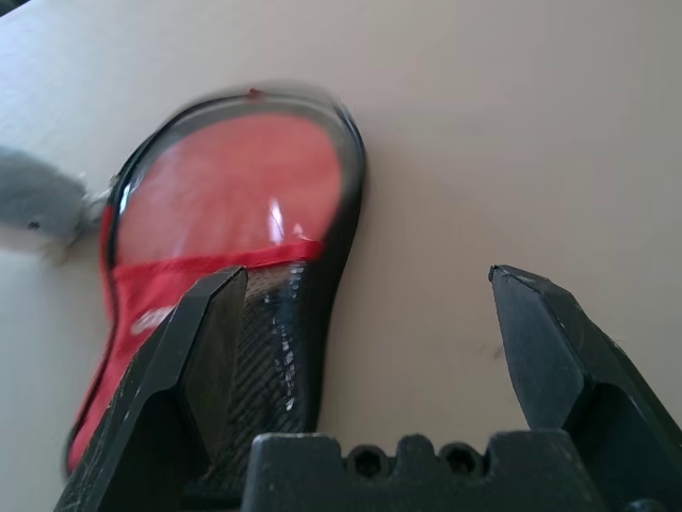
Operator: How far is it from the point at (210, 319) over to the point at (606, 418), in centimeters?
Robot: 8.0
Operator: How far is it from the point at (612, 444) over to the point at (538, 406), in centimeters?
Robot: 1.8
Operator: How far is it from the point at (137, 271) over to the point at (151, 355), in centimeters?
Robot: 19.1
Operator: What depth does the camera see the point at (538, 406) at, in centimeters?
Robot: 9.1
Operator: Find the depth of the point at (137, 271). Answer in centimeters.
Robot: 25.2
Operator: I'd like the distance from the camera to the point at (606, 418). Answer in centimeters.
Robot: 7.5
Operator: Please report the distance between the lens and the point at (190, 415). Answer in centimeters.
Robot: 7.9
Operator: Guess how far the point at (612, 444) is from the lens. Answer in centimeters.
Robot: 7.4
